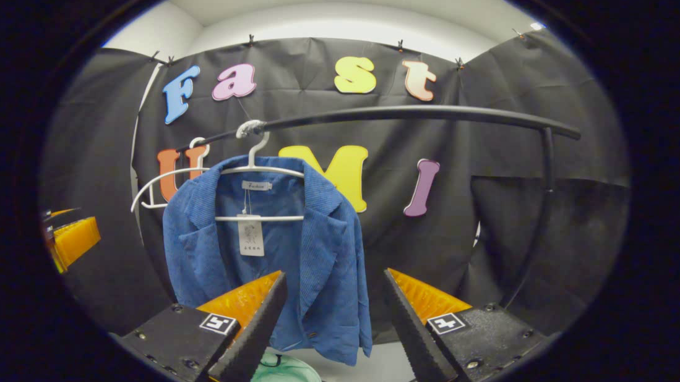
What depth does the camera see the blue jacket at (x=314, y=259) at in cm? Number only.
33.0
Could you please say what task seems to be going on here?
Handling a garment on a clothes rack
distance camera the black rail at (x=406, y=114)
[cm] Number only.
19.8
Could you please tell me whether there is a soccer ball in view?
No, there is no soccer ball in view.
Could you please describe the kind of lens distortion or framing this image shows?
Fisheye view with dark, rounded edges
